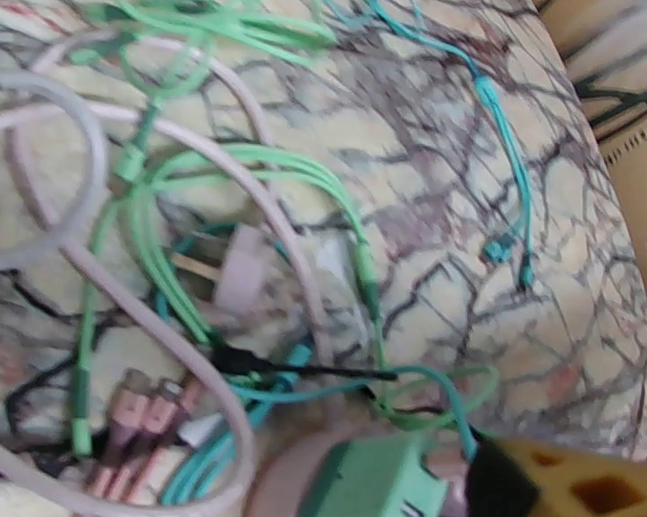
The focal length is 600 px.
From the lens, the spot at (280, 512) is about 216 mm away.
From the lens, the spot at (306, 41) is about 346 mm away.
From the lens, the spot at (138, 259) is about 231 mm away.
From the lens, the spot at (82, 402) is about 192 mm away.
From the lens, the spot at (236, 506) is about 226 mm away.
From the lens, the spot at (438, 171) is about 396 mm away.
